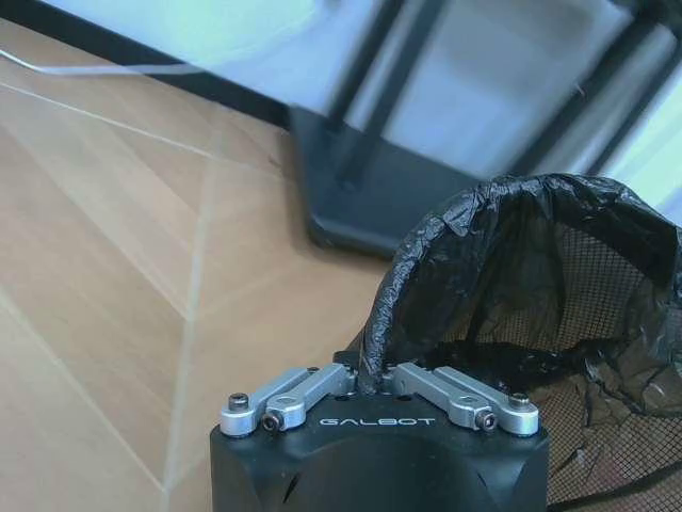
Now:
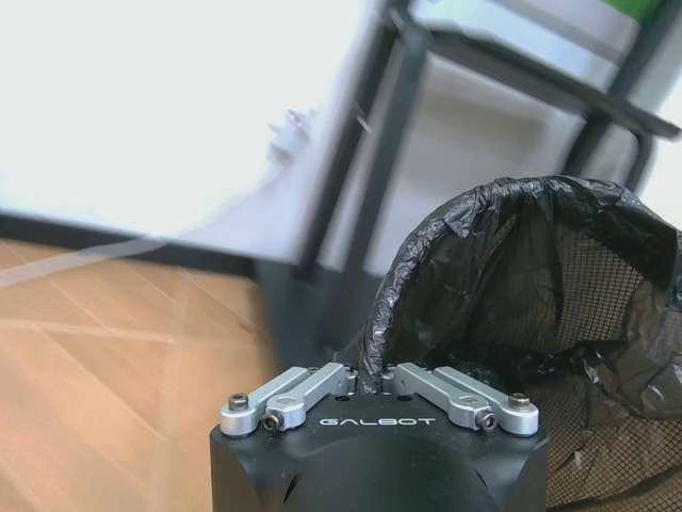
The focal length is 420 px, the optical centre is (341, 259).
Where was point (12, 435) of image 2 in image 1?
[83, 188]
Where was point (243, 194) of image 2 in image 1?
[287, 36]
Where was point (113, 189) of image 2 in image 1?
[164, 5]
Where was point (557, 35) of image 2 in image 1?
out of view
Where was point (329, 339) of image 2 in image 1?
[350, 175]
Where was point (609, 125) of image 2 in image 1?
[655, 24]
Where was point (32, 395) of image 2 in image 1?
[96, 165]
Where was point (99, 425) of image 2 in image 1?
[151, 199]
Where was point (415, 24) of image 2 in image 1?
out of view
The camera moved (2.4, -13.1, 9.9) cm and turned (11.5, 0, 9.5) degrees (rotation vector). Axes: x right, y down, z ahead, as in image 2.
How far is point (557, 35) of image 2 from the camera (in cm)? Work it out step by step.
In image 1: out of view, so can't triangulate
Estimated depth ≈ 85.8 cm
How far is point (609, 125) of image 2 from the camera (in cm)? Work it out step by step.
In image 1: (655, 24)
Lens distortion: small
Corrected for the turn = (655, 24) rotated by (-11.5, 0, -9.5) degrees = (593, 82)
Disparity in y = 82 − 125 = -43 px
Pixels from centre = 82 − 259 = -177 px
Depth = (focal length × move down − pixels from centre × move ahead) / disparity = (420 × (-13.1) − (-177) × 9.9) / (-43) = (-5502 − (-1752.3)) / (-43) = -3749.7 / (-43) = 87.2 cm
